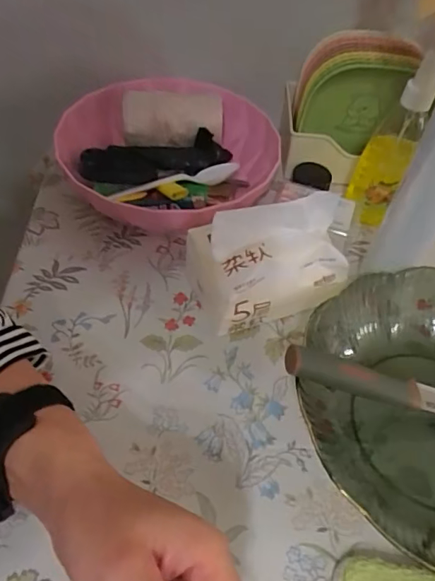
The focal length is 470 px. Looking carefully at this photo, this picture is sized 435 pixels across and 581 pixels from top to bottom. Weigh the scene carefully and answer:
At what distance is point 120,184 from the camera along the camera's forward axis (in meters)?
0.480

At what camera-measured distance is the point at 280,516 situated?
0.332 meters

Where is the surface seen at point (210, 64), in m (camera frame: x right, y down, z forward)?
(-0.009, -0.302, 0.625)

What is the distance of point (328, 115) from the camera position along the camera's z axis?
522 mm

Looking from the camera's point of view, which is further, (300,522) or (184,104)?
(184,104)

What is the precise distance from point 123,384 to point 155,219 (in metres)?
0.158

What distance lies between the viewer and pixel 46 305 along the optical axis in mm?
429

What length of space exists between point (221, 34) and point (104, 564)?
551mm

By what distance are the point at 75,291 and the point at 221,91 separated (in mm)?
306

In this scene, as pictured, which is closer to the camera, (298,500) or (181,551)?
(181,551)

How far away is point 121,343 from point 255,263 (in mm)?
138

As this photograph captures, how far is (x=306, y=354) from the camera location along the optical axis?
0.328 meters

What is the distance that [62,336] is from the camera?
411 mm

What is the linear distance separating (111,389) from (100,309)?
0.084m

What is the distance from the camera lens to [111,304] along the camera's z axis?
43.5 centimetres

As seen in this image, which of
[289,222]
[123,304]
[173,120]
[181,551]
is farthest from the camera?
[173,120]

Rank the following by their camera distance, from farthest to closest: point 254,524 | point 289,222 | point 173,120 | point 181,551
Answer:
point 173,120
point 289,222
point 254,524
point 181,551

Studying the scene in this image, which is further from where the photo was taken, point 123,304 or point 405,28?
point 405,28

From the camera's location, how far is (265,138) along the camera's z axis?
1.744ft

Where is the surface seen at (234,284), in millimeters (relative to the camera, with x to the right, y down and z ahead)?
(13, -5, 375)

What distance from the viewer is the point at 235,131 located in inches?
22.28

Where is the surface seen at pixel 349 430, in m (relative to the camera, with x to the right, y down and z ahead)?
(0.106, 0.112, 0.375)

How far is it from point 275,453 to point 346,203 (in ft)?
0.907
